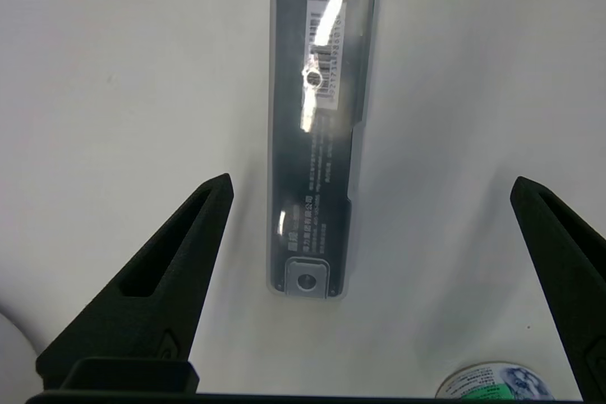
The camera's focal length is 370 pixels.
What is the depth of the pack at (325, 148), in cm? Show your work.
Actual span ≈ 3.5 cm
Opposite edges: (268, 148), (359, 149)
Apparent span = √((359 - 268)² + (149 - 148)²) = 91 px
Distance = focal length × actual span / apparent span = 370 × 3.5 / 91 = 14.2 cm
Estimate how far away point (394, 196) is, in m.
0.160
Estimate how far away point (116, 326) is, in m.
0.071
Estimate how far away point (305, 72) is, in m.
0.131
